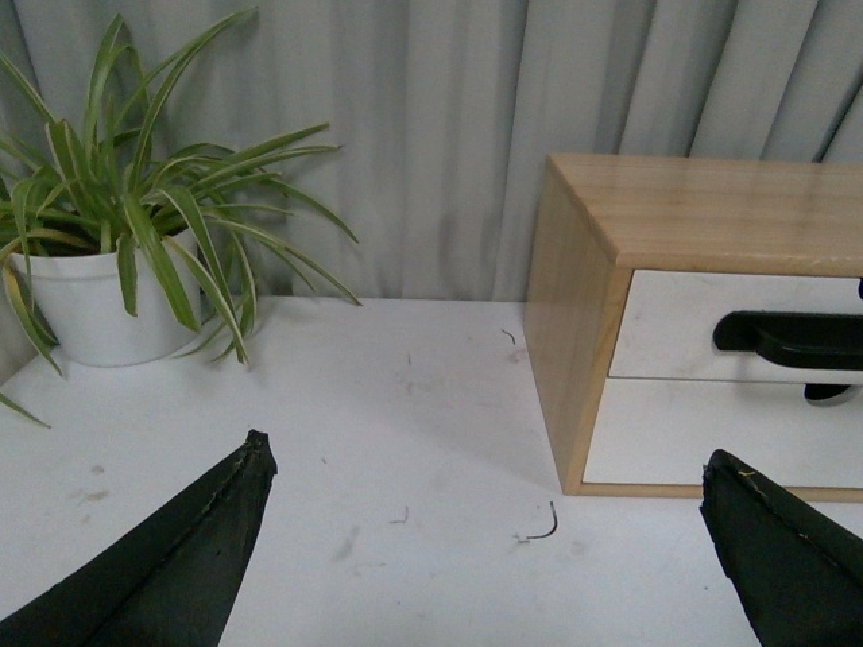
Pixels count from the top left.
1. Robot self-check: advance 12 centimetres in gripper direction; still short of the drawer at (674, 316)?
yes
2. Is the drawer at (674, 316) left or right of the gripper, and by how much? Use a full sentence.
The horizontal offset in the image from the tool tip to the drawer at (674, 316) is 14.4 centimetres to the right.
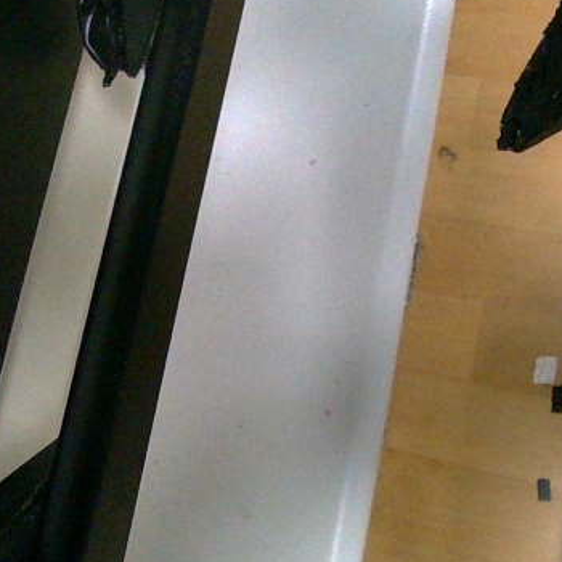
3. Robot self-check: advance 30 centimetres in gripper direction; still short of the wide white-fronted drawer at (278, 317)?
no
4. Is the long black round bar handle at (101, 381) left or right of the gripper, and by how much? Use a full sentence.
The horizontal offset in the image from the tool tip to the long black round bar handle at (101, 381) is 3.2 centimetres to the left.
